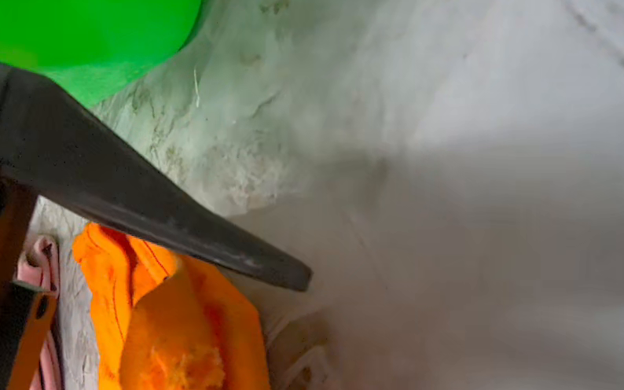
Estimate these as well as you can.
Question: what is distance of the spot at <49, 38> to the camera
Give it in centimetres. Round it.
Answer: 18 cm

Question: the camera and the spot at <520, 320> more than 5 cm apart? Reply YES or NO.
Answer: YES

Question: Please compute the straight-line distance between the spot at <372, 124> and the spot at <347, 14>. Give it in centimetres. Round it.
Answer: 3 cm

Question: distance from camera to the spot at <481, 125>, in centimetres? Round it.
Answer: 13 cm

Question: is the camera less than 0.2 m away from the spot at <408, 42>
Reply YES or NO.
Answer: YES

